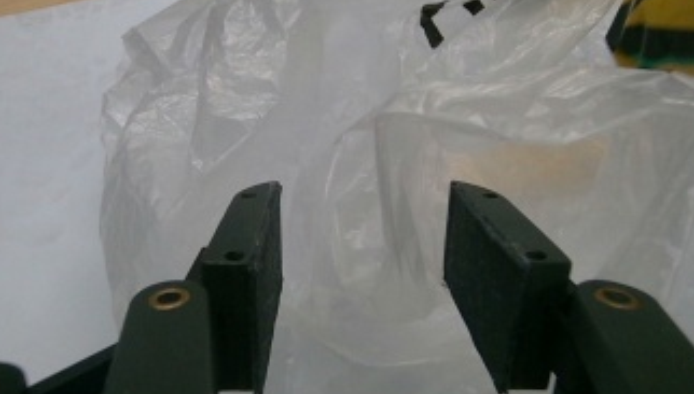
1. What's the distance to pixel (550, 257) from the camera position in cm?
7.4
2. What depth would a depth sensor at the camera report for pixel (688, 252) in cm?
19.1
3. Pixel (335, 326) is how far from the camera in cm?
16.4
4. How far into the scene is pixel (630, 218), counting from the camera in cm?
19.6
